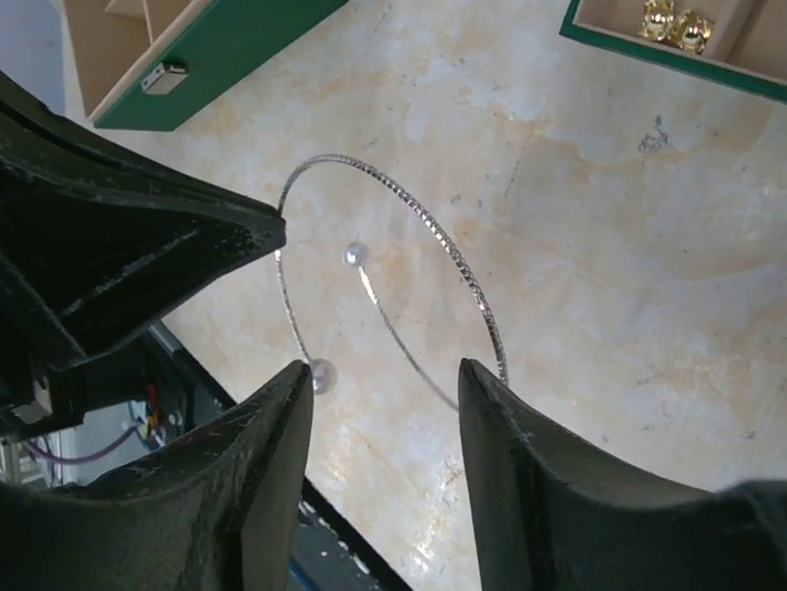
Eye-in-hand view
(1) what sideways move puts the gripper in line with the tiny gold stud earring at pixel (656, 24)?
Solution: 85 mm right
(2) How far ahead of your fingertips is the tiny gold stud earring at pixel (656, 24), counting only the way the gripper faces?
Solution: 93 mm
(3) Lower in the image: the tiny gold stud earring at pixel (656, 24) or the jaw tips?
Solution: the jaw tips
